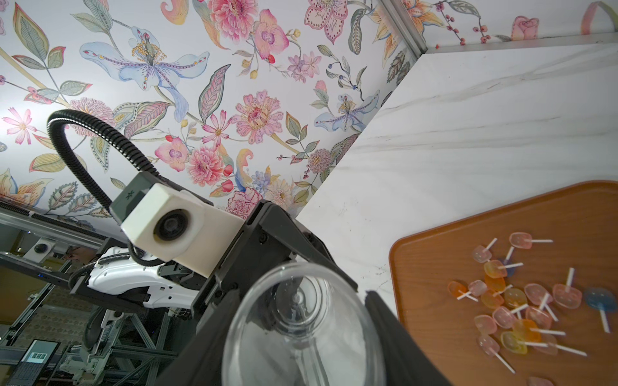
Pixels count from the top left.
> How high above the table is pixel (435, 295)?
0.000 m
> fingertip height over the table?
0.333 m
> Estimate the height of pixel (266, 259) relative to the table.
0.318 m
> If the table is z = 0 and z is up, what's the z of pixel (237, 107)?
0.347 m
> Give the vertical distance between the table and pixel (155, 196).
0.404 m
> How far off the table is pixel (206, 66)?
0.463 m
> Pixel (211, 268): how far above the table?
0.348 m
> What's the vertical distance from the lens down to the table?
0.403 m
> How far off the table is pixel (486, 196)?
0.000 m
